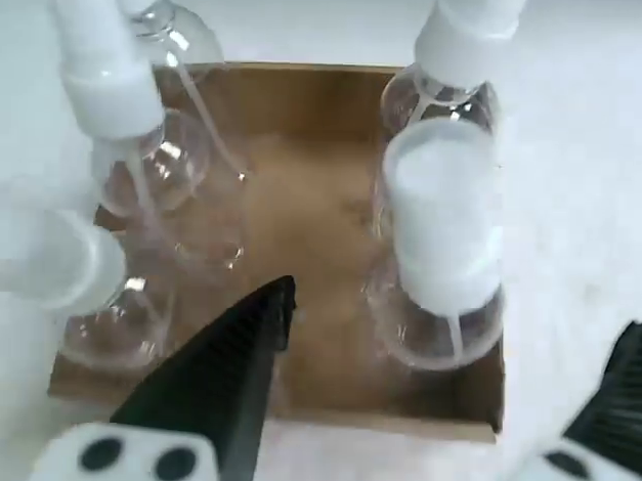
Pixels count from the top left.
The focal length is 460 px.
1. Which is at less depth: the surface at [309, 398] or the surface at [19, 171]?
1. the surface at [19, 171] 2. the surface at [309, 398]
2. the surface at [309, 398]
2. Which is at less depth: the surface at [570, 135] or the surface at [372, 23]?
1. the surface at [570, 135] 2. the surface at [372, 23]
1. the surface at [570, 135]
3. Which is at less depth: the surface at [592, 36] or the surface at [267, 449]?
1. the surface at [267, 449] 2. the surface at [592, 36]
1. the surface at [267, 449]
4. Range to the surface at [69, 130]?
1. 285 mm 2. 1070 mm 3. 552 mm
1. 285 mm
